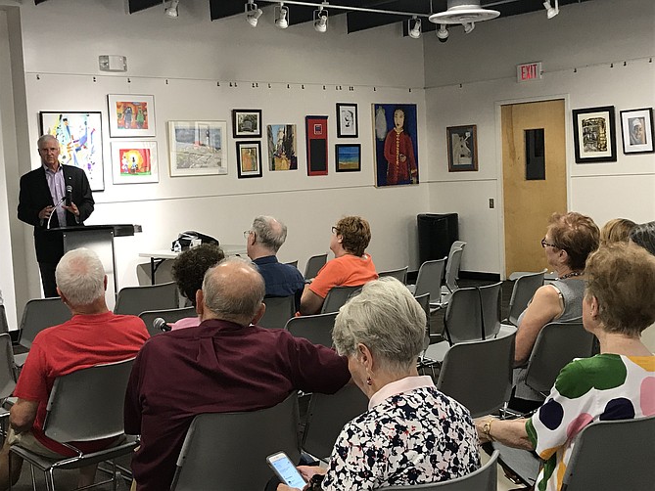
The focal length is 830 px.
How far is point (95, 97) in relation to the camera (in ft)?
28.2

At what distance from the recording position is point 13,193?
8498mm

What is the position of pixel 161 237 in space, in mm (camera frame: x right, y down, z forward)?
(-1870, -93, 9272)

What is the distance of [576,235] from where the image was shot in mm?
3903

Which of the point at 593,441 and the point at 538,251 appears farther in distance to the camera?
the point at 538,251

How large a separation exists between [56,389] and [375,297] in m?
1.64

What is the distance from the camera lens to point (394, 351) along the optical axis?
2.13 meters

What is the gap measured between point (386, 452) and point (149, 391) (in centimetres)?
105

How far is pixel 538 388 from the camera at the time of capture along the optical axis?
3922 mm

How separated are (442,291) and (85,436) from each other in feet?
16.4

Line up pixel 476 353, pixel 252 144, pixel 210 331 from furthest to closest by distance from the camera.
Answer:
pixel 252 144 > pixel 476 353 > pixel 210 331

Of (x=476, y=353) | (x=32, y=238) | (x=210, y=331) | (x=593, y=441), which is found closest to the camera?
(x=593, y=441)

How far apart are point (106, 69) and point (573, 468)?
7.46m

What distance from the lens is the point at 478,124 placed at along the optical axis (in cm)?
1145

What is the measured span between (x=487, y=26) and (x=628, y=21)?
2.00m

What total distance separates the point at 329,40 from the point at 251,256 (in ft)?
20.5

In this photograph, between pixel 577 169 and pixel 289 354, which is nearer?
pixel 289 354

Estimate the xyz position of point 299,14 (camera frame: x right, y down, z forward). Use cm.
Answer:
(-35, -287, 1021)

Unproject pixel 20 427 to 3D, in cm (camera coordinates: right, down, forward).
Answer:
(-123, 73, 330)

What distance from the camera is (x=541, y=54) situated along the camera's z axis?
418 inches

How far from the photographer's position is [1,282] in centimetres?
823

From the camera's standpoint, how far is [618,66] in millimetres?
9869
